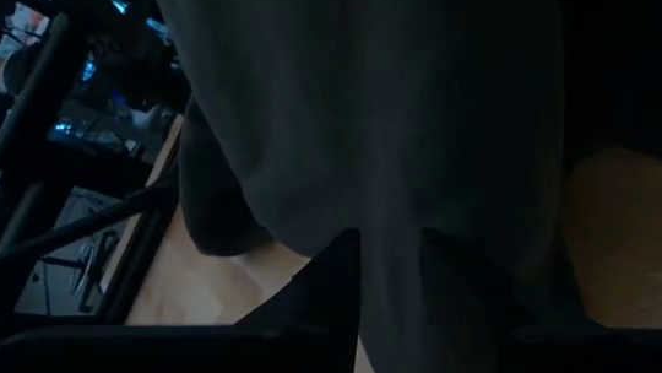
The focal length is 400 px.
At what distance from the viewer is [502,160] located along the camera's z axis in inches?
5.00

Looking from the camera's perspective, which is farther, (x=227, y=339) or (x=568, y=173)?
(x=568, y=173)

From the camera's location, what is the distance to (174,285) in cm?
51.5

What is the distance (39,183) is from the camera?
83.5 centimetres

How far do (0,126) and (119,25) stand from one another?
1.915 ft

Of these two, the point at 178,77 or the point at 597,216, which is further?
the point at 178,77

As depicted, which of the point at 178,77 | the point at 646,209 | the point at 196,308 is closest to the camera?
the point at 646,209

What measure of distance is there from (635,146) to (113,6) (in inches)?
20.79

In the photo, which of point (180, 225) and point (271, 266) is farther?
point (180, 225)

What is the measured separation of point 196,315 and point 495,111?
41.6cm

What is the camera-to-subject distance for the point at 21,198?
846 millimetres

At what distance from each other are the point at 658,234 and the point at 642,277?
0.021 metres

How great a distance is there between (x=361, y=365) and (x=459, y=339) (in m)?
0.207

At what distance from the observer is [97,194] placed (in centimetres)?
94.3

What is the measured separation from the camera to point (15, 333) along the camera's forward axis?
52.1cm

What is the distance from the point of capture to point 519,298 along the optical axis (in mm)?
65

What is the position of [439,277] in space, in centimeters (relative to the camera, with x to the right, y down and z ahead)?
(2.4, 2.0, 8.6)

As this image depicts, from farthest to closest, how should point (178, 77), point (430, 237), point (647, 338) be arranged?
point (178, 77), point (430, 237), point (647, 338)

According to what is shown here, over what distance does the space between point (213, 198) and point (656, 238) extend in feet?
1.016

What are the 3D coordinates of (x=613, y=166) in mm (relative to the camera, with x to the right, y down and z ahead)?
(142, -10, 191)

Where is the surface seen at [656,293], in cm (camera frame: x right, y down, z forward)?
(14.0, 4.6, 16.4)

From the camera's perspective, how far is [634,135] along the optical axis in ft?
0.615

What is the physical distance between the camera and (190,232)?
0.347 meters
